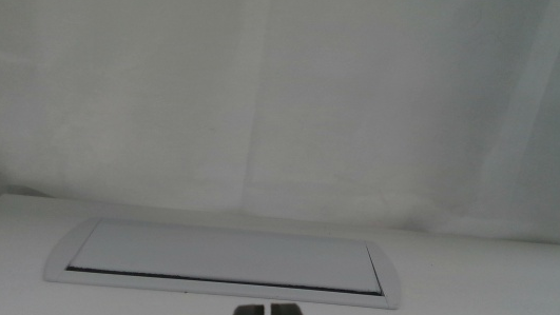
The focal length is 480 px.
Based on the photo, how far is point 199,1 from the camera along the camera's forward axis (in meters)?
0.485

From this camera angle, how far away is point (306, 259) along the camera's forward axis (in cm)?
50.8

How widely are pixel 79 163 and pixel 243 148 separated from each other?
19.6 centimetres

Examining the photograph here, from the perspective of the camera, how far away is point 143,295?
1.393 ft

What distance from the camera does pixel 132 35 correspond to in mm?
503

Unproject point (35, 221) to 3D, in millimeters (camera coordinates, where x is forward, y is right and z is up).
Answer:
(528, -268, -71)

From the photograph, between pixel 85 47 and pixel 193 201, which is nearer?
pixel 85 47

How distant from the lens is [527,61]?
51.6 centimetres

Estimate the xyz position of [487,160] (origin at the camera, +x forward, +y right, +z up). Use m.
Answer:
(0.566, 0.246, -0.004)

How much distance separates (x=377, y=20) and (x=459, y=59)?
0.101 m

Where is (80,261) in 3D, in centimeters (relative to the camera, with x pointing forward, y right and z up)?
(46.1, -19.1, -10.0)

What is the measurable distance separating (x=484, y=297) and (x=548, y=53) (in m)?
0.268

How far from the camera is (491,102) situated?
53.5 centimetres

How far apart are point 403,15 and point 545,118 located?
0.209 meters

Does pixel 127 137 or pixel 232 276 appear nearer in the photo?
pixel 232 276

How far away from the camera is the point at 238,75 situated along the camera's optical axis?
518 mm

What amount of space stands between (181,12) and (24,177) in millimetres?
285

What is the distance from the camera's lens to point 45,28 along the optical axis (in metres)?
0.503

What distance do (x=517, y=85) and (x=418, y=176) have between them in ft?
0.482

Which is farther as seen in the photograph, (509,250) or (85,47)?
(509,250)

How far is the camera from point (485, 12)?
49.4 cm
